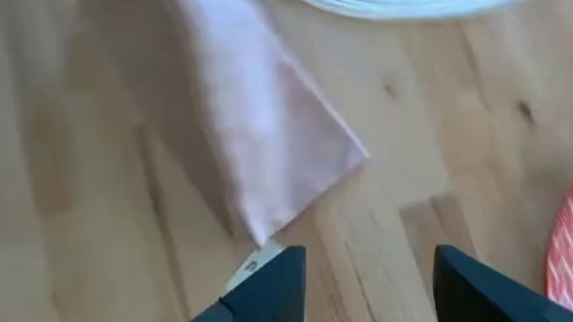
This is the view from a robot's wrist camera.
measured depth of pixel column 534, row 84:
313 millimetres
range pixel column 84, row 298 to pixel column 496, row 264:
300 millimetres
greater camera distance (pixel column 189, row 151, pixel column 496, row 264):
Pixel column 189, row 151
distance pixel column 349, row 42 to pixel column 302, row 61:
39 millimetres
est. distance pixel column 534, row 84 to pixel column 498, row 99:
29 millimetres
pixel column 349, row 42 distance from viewpoint:
341 millimetres
camera depth of pixel column 84, row 298:
335 millimetres
